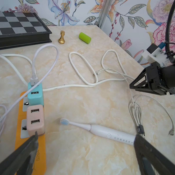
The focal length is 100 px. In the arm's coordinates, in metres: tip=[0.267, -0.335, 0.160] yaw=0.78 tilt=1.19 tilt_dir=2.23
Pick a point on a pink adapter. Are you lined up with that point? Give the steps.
Pink adapter: at (35, 119)
Where the gripper would land if it went straight down: (65, 158)
Offset right in the picture ≈ -0.065 m
Offset up in the picture ≈ 0.041 m
Picture right, in the arm's axes = (cos(yaw), sin(yaw)) = (cos(0.78), sin(0.78)) = (0.711, 0.703)
Picture up, in the arm's axes = (-sin(yaw), cos(yaw)) = (-0.703, 0.711)
Move = offset right * picture right + offset up * picture up = -0.065 * (0.711, 0.703) + 0.041 * (-0.703, 0.711) = (-0.075, -0.017) m
New position = tip + move = (0.267, -0.335) + (-0.075, -0.017) = (0.192, -0.352) m
Length of the move = sqrt((-0.075)^2 + (-0.017)^2) = 0.077 m
Lined up (within 0.02 m)? 0.077 >= 0.02, so no
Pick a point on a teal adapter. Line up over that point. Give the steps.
Teal adapter: at (35, 95)
Where the gripper would land if it went straight down: (65, 158)
Offset right in the picture ≈ -0.077 m
Offset up in the picture ≈ 0.082 m
Picture right, in the arm's axes = (cos(yaw), sin(yaw)) = (cos(0.78), sin(0.78)) = (0.711, 0.703)
Picture up, in the arm's axes = (-sin(yaw), cos(yaw)) = (-0.703, 0.711)
Move = offset right * picture right + offset up * picture up = -0.077 * (0.711, 0.703) + 0.082 * (-0.703, 0.711) = (-0.112, 0.004) m
New position = tip + move = (0.267, -0.335) + (-0.112, 0.004) = (0.155, -0.331) m
Length of the move = sqrt((-0.112)^2 + 0.004^2) = 0.112 m
Already lined up (within 0.02 m)? 0.112 >= 0.02, so no
